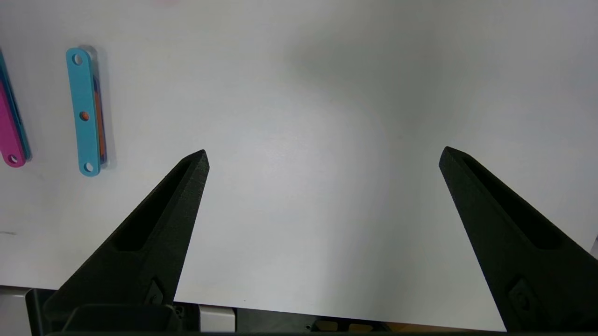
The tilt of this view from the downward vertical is 16 degrees.
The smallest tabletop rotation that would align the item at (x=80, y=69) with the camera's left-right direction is 84 degrees.
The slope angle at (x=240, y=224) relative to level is 0 degrees.
